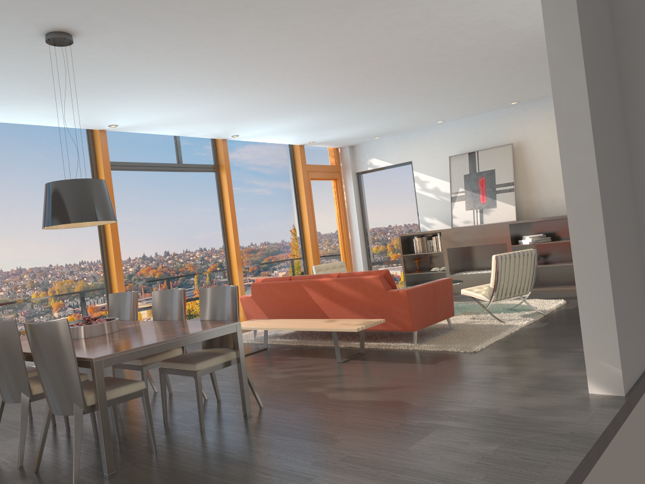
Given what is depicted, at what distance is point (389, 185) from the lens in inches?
453

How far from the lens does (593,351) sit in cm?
374

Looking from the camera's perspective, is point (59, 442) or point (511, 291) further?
point (511, 291)

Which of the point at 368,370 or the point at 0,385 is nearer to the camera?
the point at 0,385

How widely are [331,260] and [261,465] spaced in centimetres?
842

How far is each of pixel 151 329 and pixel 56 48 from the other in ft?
8.39

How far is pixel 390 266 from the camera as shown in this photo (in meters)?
11.7

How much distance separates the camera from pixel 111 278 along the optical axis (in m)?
7.90

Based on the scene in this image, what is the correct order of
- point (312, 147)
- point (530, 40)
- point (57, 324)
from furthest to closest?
1. point (312, 147)
2. point (530, 40)
3. point (57, 324)

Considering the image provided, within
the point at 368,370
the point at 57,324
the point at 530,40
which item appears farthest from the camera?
the point at 530,40

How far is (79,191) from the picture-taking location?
4317mm

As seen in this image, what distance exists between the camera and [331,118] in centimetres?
894

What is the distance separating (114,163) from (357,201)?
17.6ft

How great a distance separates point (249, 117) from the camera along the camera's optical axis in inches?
322

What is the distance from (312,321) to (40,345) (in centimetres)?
335

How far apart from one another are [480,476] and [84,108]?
6003 millimetres

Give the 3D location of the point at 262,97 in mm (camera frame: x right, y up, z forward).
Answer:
(-773, 1788, 7182)

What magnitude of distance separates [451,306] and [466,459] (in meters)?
3.55

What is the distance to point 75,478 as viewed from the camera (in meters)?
3.22

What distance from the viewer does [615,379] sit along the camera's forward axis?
367cm

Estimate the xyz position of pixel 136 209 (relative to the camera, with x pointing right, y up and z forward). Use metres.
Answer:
(-2.79, 0.41, 8.37)

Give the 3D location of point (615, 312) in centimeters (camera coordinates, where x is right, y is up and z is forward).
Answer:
(191, -49, 365)

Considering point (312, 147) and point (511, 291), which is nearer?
point (511, 291)
